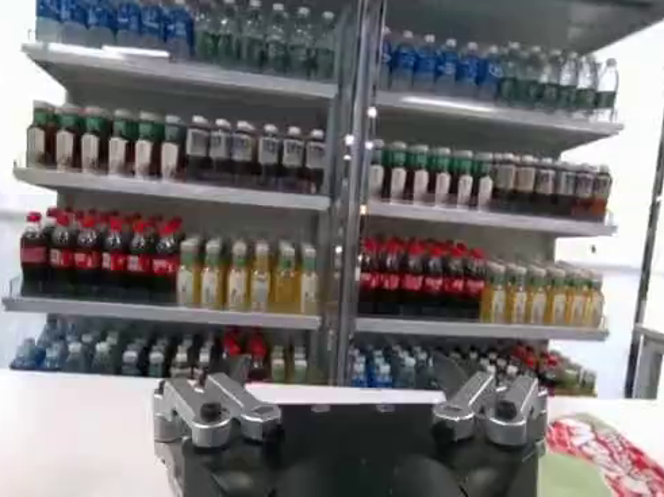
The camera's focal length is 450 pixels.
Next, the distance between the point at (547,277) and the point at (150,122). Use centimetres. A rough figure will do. ~135 centimetres
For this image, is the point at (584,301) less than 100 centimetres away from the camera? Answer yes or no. no
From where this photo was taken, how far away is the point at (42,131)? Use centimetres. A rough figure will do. Close to 123 centimetres.
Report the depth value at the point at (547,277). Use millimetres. Close to 1508 millimetres.
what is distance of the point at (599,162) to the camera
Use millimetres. It's roughly 2168 millimetres from the lens.
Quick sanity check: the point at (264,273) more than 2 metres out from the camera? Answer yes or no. no
